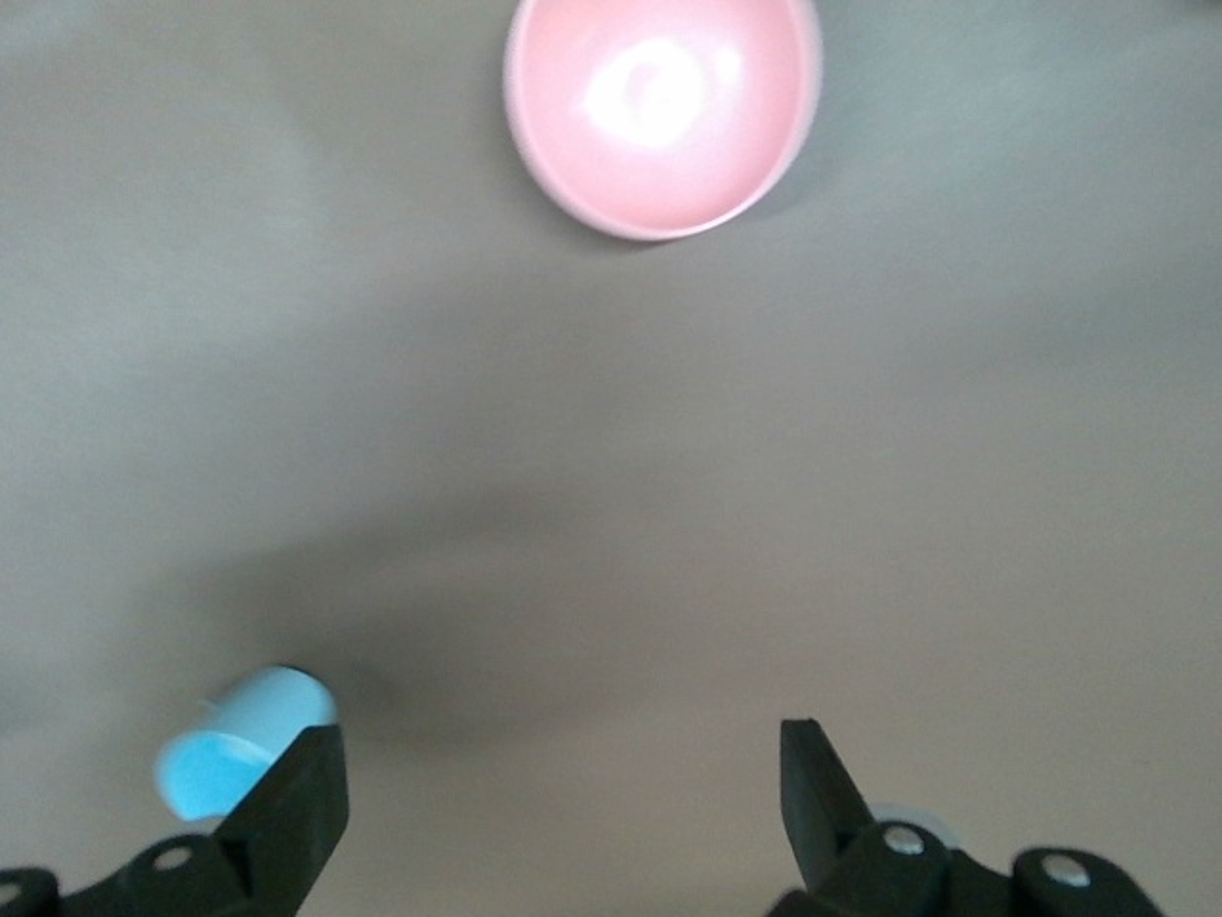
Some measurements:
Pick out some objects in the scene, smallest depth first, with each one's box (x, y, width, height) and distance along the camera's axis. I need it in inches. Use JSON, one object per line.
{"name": "pink bowl", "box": [504, 0, 317, 241], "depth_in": 14.5}
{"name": "blue plastic cup", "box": [155, 667, 181, 154], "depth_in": 16.5}

